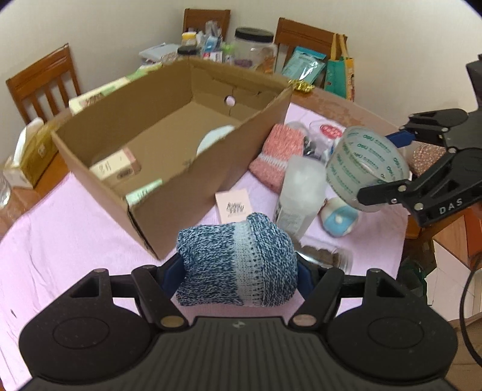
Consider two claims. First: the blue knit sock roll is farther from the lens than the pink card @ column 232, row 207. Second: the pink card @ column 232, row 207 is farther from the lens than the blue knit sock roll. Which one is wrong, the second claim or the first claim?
The first claim
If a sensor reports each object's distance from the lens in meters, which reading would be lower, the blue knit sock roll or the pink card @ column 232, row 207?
The blue knit sock roll
